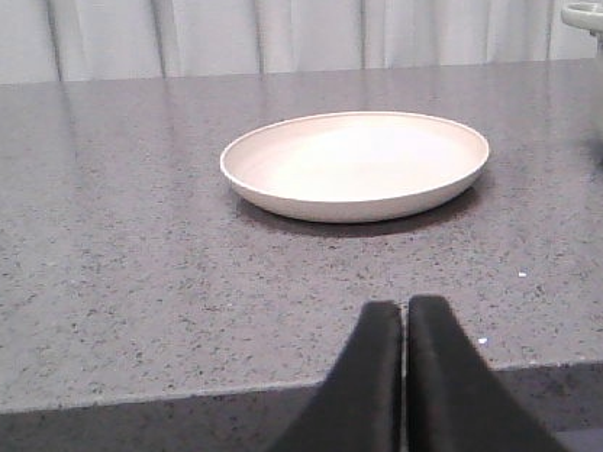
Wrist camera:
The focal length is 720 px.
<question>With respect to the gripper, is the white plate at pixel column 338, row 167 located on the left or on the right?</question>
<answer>Left</answer>
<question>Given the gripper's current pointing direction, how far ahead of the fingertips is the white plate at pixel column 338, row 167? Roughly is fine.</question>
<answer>About 42 cm</answer>
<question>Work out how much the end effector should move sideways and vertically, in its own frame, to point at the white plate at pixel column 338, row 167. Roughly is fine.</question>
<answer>Left by 4 cm; down by 14 cm</answer>
